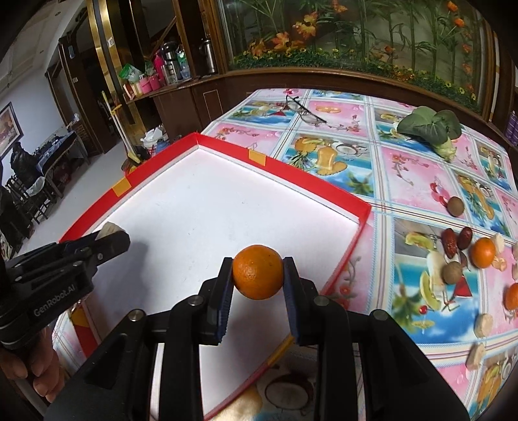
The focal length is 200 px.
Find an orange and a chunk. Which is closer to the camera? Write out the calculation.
Orange: at (258, 275), depth ≈ 9.9 cm
Chunk: at (110, 229), depth ≈ 13.4 cm
Compare the depths: 9.9 < 13.4
Answer: orange
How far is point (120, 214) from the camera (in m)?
0.207
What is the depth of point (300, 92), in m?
0.398
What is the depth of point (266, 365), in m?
0.086
